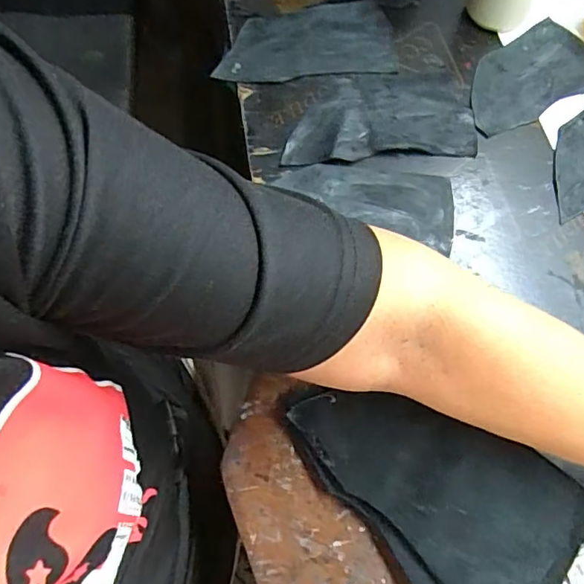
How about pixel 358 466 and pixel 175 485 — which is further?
pixel 175 485

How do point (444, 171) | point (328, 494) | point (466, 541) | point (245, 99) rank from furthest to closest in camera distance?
point (245, 99) → point (444, 171) → point (328, 494) → point (466, 541)

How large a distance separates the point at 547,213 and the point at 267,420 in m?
0.280

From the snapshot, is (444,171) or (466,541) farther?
(444,171)

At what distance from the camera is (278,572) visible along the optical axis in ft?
1.018

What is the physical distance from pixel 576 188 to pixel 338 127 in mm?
212

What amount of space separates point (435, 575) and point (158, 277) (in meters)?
0.229

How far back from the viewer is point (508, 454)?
0.304m

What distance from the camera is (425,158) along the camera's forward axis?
16.99 inches

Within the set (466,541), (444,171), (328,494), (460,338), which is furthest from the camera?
(444,171)

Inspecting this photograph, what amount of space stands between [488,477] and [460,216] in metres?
0.206

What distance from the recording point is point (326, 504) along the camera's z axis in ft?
1.056

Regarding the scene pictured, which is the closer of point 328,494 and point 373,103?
point 328,494

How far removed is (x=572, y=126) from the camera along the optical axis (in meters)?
0.428

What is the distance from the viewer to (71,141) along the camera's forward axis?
17.3 cm

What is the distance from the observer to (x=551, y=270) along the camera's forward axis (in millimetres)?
388

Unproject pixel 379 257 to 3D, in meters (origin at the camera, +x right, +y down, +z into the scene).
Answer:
(0.040, -0.015, 0.227)

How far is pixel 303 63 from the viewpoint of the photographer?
1.563ft

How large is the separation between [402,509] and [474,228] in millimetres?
225

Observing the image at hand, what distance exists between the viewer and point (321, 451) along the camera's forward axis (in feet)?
1.032

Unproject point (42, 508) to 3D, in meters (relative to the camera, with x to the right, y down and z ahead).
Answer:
(-0.092, 0.081, 0.213)

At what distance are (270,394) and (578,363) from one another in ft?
0.633

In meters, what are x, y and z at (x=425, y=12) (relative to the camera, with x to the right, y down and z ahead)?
(0.137, -0.284, 0.497)
